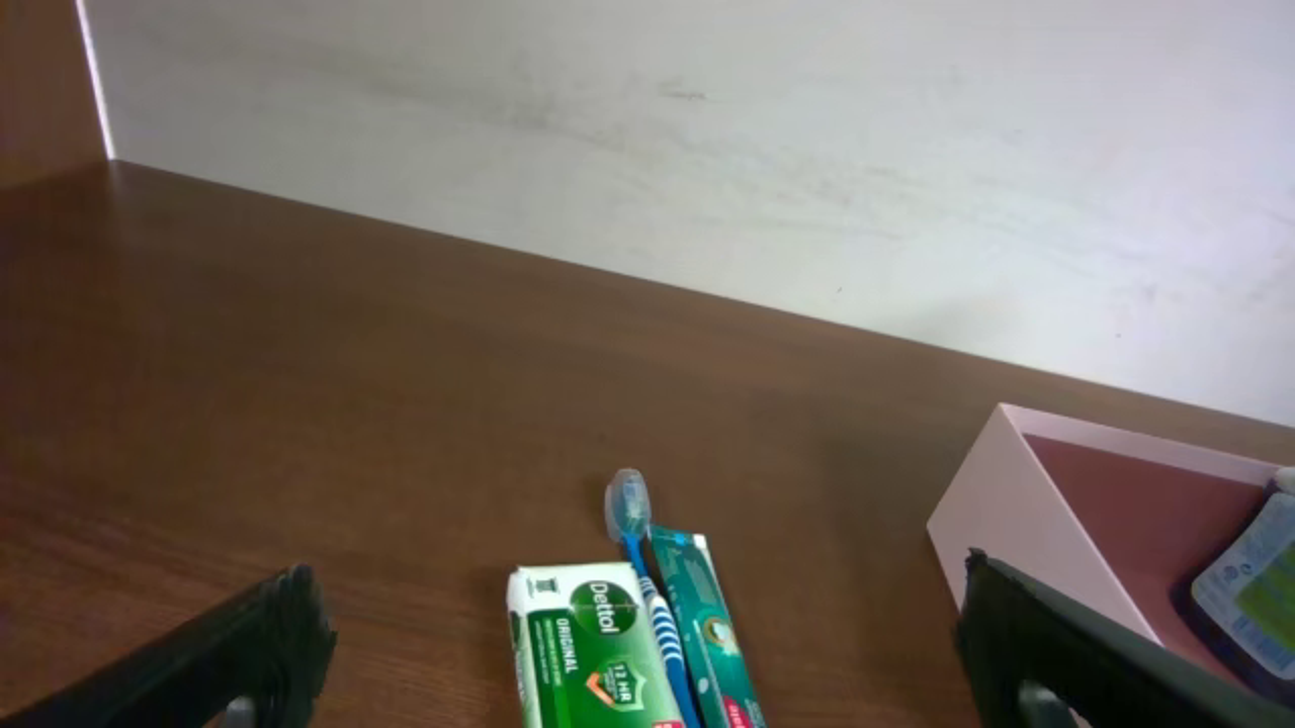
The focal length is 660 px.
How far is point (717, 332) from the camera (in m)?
0.565
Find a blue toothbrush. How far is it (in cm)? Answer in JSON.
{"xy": [628, 506], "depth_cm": 33.0}
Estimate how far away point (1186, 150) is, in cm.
52.7
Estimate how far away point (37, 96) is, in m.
0.541
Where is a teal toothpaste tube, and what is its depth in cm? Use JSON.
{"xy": [717, 666], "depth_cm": 26.4}
